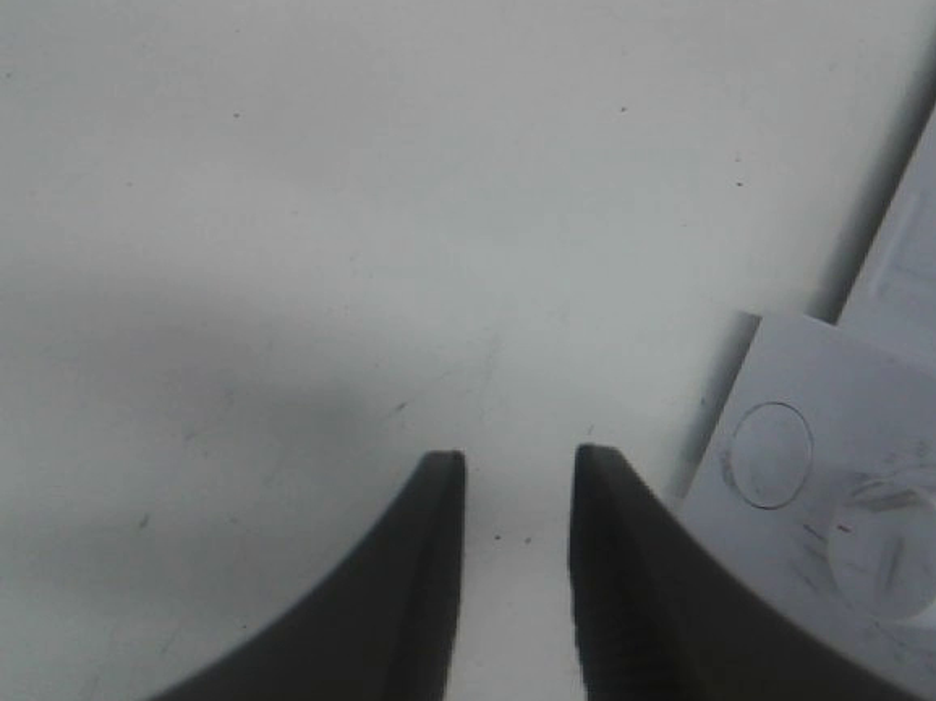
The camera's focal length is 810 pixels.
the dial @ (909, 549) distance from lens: 20.5 cm
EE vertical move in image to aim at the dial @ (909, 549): down
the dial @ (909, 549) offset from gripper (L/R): 9.9 cm to the right
